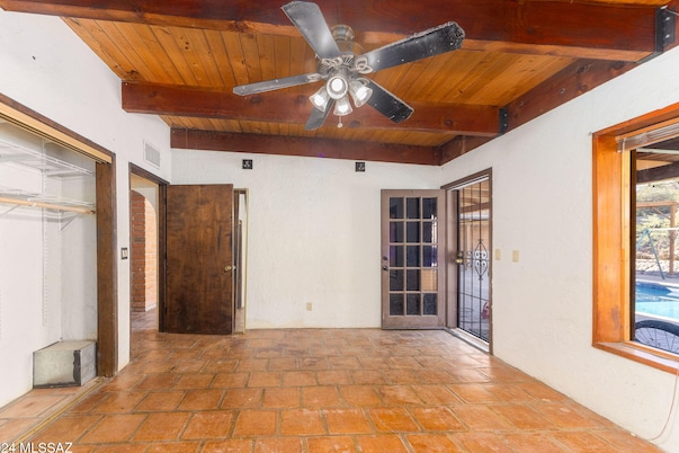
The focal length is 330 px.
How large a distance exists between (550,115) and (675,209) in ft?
3.74

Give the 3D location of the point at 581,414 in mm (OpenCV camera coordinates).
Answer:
(1753, 1359, 2417)

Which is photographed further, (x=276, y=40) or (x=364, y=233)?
(x=364, y=233)

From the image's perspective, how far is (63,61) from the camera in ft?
7.48

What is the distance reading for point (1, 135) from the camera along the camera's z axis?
8.03 feet

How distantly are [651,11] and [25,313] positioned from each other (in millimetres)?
4863

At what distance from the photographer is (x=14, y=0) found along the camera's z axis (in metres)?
1.75

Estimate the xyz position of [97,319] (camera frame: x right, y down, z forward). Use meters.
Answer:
(-2.18, 0.83, 2.93)

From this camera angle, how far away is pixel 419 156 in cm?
475

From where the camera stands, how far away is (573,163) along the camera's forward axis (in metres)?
2.65

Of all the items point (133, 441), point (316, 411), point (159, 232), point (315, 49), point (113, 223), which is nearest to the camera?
point (315, 49)

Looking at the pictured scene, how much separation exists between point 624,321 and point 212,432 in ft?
9.82

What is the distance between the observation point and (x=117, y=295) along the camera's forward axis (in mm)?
2961

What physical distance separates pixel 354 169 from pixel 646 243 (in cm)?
318

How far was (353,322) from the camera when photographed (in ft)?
15.3

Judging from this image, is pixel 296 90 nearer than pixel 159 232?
Yes

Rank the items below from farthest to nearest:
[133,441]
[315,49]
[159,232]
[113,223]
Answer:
[159,232] > [113,223] > [133,441] > [315,49]

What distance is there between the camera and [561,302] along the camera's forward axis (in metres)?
2.75

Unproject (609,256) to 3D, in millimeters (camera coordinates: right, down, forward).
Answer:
(1970, 218, 2446)

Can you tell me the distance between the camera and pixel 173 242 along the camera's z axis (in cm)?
425

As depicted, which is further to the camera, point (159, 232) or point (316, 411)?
point (159, 232)

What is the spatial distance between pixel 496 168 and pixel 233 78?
2.81 m

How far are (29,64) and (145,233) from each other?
4.11m
